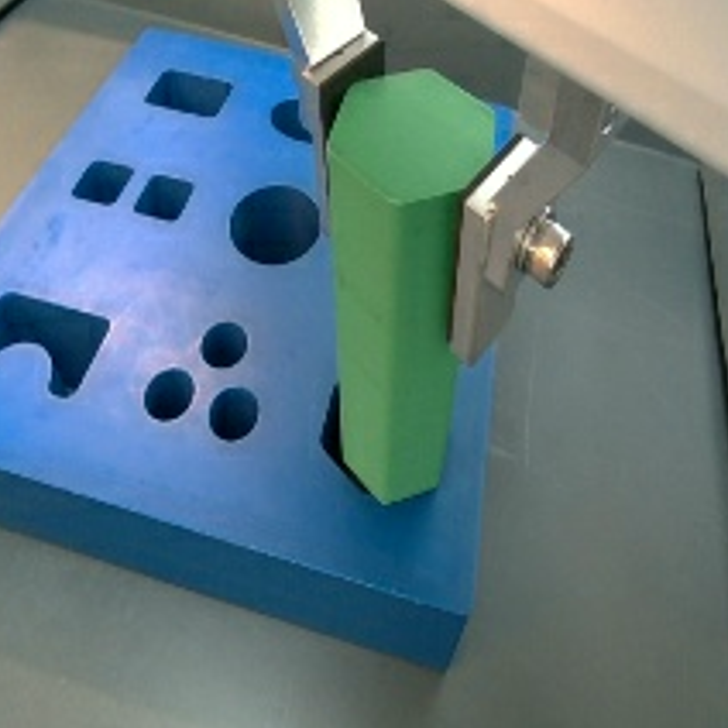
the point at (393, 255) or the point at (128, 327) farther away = The point at (128, 327)
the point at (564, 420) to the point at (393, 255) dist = 18.1cm
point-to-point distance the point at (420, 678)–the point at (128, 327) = 15.9cm
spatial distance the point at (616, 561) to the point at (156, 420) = 20.0cm
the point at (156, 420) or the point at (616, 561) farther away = The point at (616, 561)
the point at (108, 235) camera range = 24.9cm
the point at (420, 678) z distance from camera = 20.9cm
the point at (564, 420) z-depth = 26.9cm
